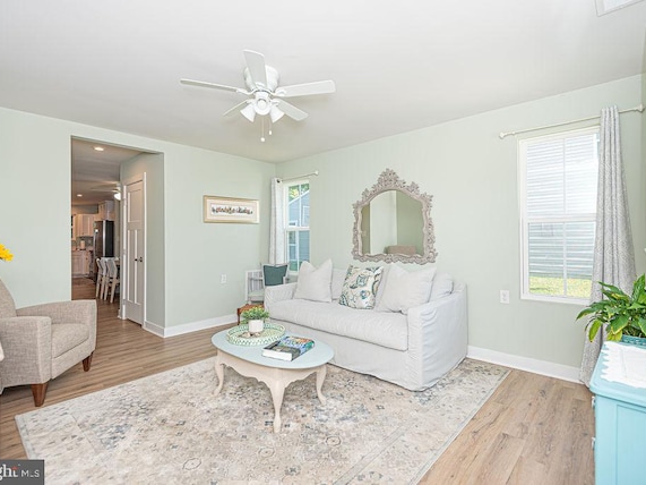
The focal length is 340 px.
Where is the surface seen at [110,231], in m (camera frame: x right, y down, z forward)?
(-5.78, -0.30, 9.23)

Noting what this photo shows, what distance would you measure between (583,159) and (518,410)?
6.82 ft

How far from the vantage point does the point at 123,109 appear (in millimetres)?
3123

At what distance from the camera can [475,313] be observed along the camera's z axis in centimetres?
330

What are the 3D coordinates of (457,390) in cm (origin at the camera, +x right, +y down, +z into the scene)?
(106, 116, 262)

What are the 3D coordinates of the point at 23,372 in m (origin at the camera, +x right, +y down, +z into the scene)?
(-2.15, 0.93, 2.45)

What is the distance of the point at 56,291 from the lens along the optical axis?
3441 millimetres

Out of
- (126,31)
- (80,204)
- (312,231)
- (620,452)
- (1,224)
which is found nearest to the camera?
(620,452)

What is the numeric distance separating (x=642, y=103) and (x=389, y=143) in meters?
2.16

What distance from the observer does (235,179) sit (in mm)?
4915

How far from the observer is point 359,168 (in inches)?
166

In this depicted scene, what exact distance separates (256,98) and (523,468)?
2.72 m

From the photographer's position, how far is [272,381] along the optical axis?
84.6 inches

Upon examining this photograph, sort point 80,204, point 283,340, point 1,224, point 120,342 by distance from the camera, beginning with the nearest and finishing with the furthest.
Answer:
point 283,340 < point 1,224 < point 120,342 < point 80,204

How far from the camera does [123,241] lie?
17.1 feet

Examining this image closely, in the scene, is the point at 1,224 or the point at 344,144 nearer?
the point at 1,224

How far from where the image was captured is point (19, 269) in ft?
10.5

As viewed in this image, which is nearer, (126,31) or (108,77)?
(126,31)

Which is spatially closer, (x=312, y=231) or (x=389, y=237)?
(x=389, y=237)

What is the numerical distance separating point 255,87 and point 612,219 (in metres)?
2.75

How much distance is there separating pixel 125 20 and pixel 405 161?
280cm

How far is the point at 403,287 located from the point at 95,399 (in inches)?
103

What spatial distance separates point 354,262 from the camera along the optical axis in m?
4.25
